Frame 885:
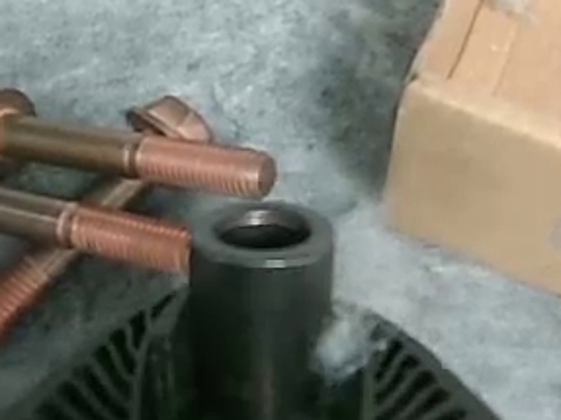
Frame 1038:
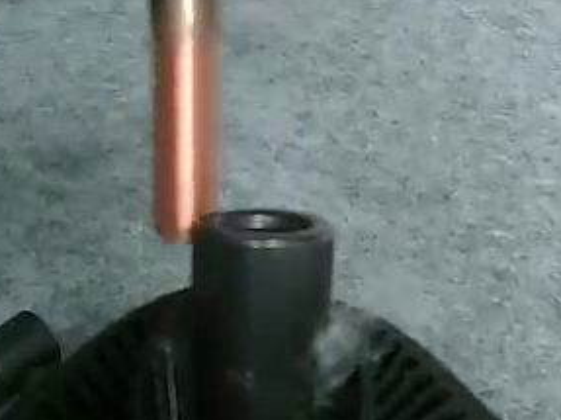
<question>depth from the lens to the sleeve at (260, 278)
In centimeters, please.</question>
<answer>10.9 centimeters.</answer>
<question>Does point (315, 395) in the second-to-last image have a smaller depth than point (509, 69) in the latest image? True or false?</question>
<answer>True.</answer>
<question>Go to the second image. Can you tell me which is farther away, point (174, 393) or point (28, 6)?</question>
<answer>Point (28, 6).</answer>
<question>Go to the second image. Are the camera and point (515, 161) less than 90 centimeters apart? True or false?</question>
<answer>True.</answer>
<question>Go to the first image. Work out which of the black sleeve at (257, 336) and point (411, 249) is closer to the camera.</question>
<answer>The black sleeve at (257, 336).</answer>
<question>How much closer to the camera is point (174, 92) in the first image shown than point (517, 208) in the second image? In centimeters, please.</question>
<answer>12.5 centimeters.</answer>
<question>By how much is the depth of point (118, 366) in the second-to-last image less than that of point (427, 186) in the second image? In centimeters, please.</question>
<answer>22.3 centimeters.</answer>
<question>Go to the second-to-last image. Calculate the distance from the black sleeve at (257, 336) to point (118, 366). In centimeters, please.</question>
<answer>1.7 centimeters.</answer>
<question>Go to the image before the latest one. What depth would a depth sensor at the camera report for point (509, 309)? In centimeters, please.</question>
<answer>17.9 centimeters.</answer>
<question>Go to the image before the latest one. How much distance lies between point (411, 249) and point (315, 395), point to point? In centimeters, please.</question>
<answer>7.2 centimeters.</answer>
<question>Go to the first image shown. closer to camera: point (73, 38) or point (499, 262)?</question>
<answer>Point (499, 262).</answer>
